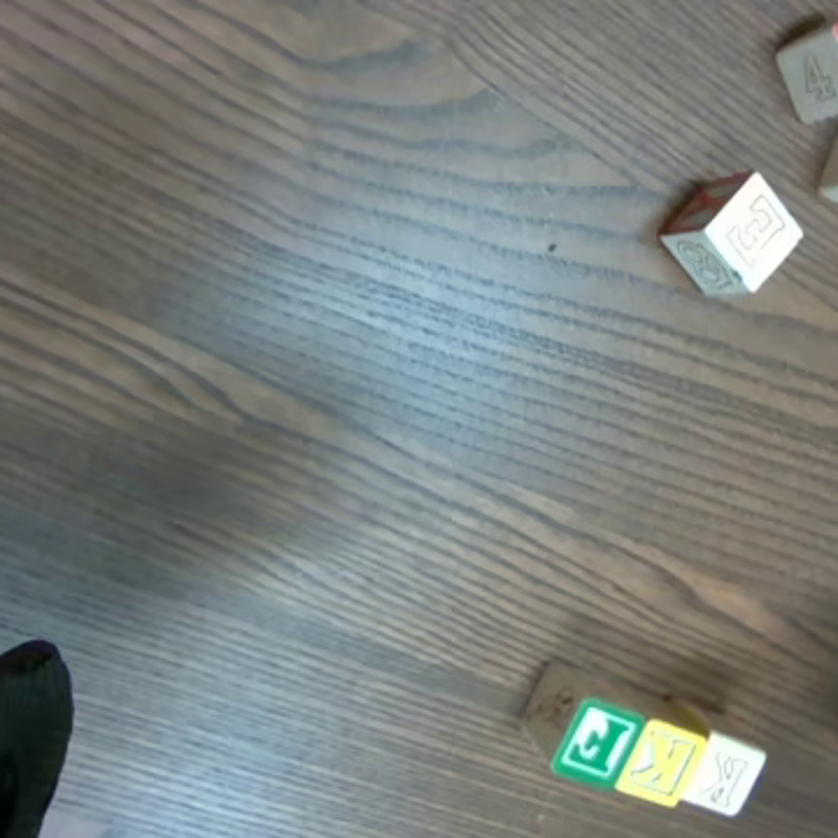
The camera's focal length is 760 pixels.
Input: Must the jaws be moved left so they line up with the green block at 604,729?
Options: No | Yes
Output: No
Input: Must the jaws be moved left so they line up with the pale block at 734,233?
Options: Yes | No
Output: No
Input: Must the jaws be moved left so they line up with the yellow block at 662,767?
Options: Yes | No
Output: No
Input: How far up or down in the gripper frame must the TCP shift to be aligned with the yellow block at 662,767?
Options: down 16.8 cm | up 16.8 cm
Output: down 16.8 cm
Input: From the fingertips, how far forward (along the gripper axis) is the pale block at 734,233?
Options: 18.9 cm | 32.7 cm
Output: 18.9 cm
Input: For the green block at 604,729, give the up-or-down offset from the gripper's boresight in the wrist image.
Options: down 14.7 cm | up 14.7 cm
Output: down 14.7 cm
